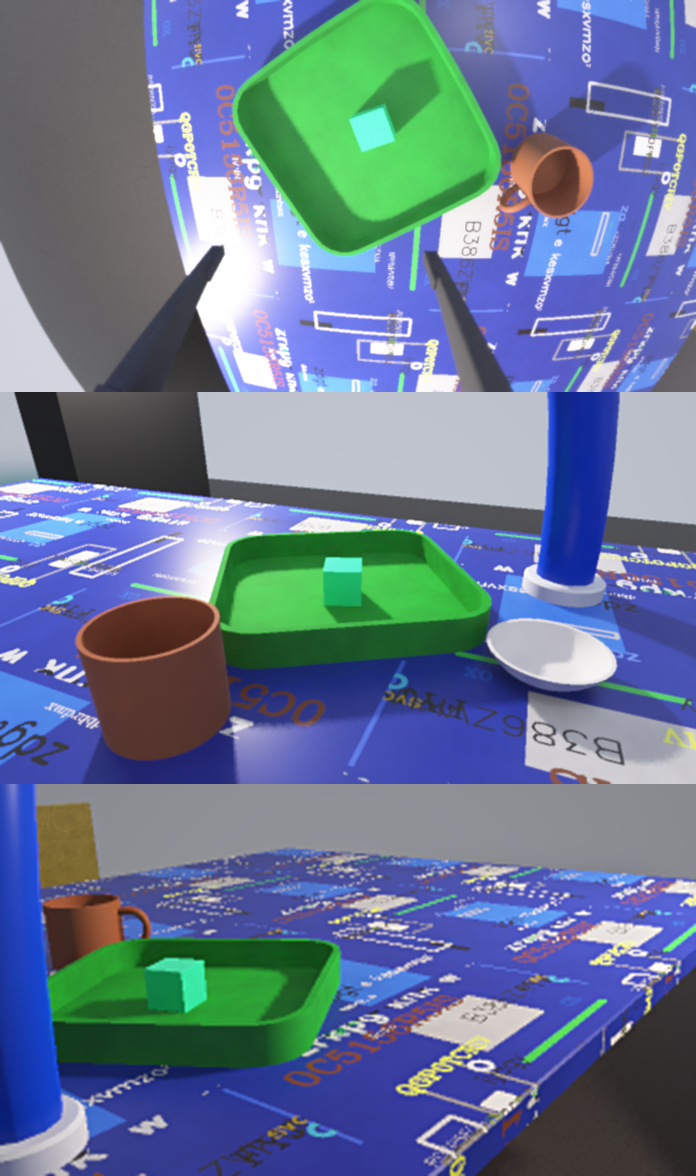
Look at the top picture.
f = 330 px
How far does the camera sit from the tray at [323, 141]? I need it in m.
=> Around 0.441 m.
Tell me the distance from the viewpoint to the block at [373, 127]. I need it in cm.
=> Around 38.2 cm.
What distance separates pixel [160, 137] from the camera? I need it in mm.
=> Around 484 mm.
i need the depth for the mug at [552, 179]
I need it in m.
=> Around 0.404 m.
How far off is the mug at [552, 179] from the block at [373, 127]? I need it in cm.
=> Around 26.1 cm.
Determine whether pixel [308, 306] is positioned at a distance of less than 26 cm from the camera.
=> Nope.
